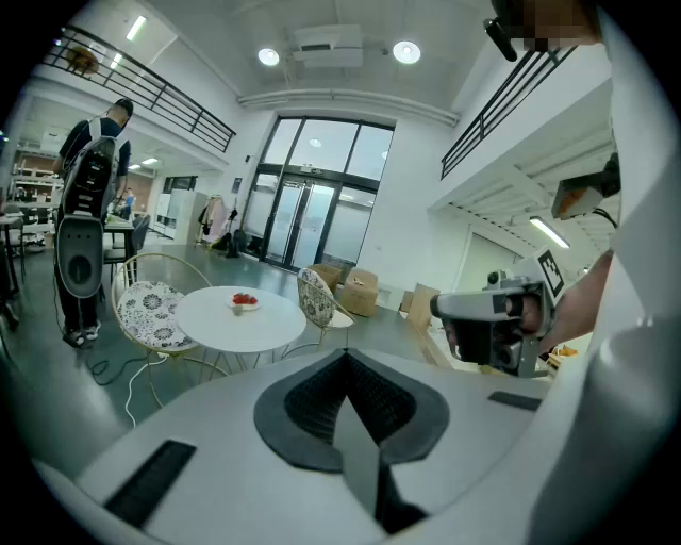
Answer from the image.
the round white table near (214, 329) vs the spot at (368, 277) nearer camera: the round white table near (214, 329)
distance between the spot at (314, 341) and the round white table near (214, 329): 137 cm
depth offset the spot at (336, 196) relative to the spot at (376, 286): 94 cm
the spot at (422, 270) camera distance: 340 cm
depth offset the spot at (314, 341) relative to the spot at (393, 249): -183 cm
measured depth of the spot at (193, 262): 254 cm
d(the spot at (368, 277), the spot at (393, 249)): 93 cm
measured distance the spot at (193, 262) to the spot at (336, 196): 352 cm
